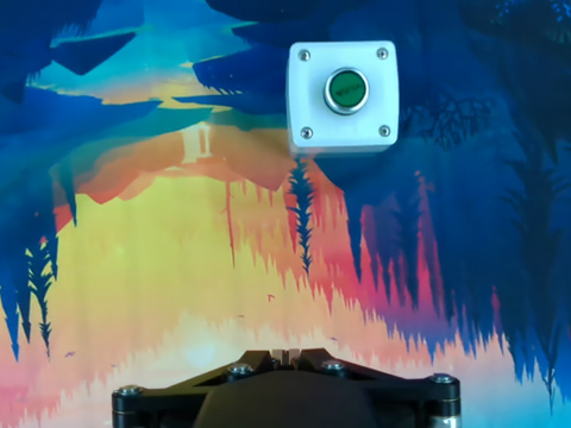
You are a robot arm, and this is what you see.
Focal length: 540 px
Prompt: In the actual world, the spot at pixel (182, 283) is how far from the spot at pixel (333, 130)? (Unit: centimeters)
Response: About 17.1 centimetres.

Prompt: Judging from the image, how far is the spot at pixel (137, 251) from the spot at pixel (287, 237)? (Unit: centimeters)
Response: About 11.8 centimetres.

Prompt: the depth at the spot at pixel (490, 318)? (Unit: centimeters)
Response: About 43.5 centimetres.

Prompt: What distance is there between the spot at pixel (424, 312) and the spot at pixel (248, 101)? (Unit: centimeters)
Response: About 22.0 centimetres.

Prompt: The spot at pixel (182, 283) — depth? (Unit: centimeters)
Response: About 42.4 centimetres.

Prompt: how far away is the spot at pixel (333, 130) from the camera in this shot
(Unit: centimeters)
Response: About 36.0 centimetres.

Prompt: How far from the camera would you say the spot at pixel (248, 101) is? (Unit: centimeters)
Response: About 42.9 centimetres.

